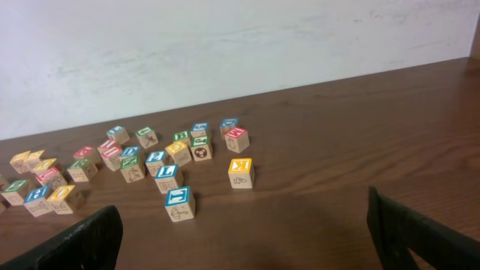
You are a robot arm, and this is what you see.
Operator: Left or right: where is the cube at column 169, row 177 relative to the jaws?
Robot: left
Operator: Would the gripper still be short of the yellow block at column 241, row 164 after advancing 100 mm in the direction it points?
Robot: yes
Operator: how far forward must the claw go to be level with the cube at column 169, row 177
Report lengths in millimeters. Number only.
Robot: 217
Operator: How far across, left or right, is the yellow block at column 241, row 164 from the jaws? Report lengths in millimeters.
Robot: right by 3
